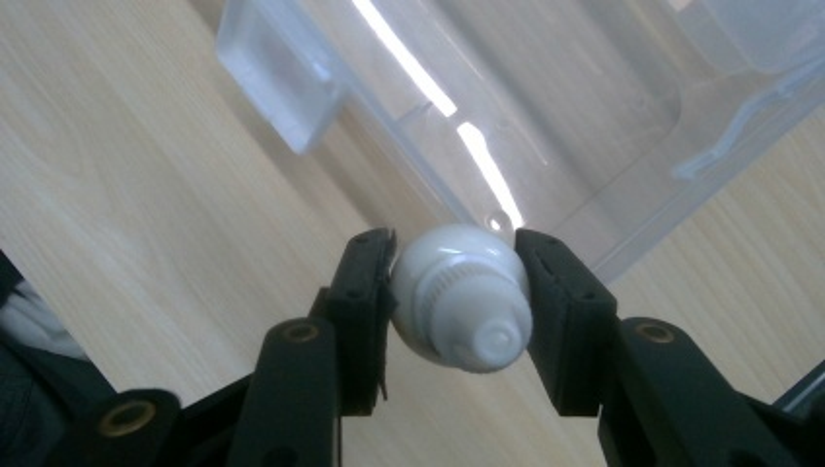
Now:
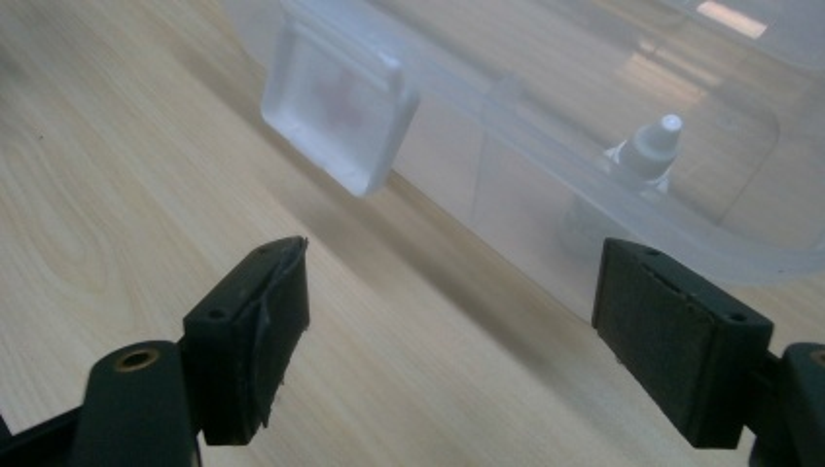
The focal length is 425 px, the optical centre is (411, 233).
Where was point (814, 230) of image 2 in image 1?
[660, 211]
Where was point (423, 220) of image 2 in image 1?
[359, 152]
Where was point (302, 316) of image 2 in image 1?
on the gripper
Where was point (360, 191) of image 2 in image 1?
[299, 148]
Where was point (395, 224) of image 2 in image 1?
[335, 152]
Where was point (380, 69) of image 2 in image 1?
[315, 70]
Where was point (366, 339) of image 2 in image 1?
[300, 245]
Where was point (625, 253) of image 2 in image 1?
on the gripper
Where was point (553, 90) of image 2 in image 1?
[502, 38]
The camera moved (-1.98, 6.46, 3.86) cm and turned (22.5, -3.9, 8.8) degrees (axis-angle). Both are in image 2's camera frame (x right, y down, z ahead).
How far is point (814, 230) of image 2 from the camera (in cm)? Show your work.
In image 1: (660, 211)
Lens distortion: small
With the camera's turn undone = (660, 211) rotated by (-22.5, 3.9, -8.8) degrees = (719, 341)
Parallax in y = 341 - 230 = 111 px
Pixels from centre = 341 - 233 = 108 px
Depth = (focal length × move down - pixels from centre × move ahead) / parallax = (425 × 6.46 - 108 × 3.86) / 111 = (2745.5 - 416.88) / 111 = 2328.62 / 111 = 21.0 cm
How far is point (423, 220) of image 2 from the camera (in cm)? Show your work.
In image 1: (359, 152)
Lens distortion: small
With the camera's turn undone = (359, 152) rotated by (-22.5, 3.9, -8.8) degrees = (389, 327)
Parallax in y = 327 - 220 = 107 px
Pixels from centre = 327 - 233 = 94 px
Depth = (focal length × move down - pixels from centre × move ahead) / parallax = (425 × 6.46 - 94 × 3.86) / 107 = (2745.5 - 362.84) / 107 = 2382.66 / 107 = 22.3 cm
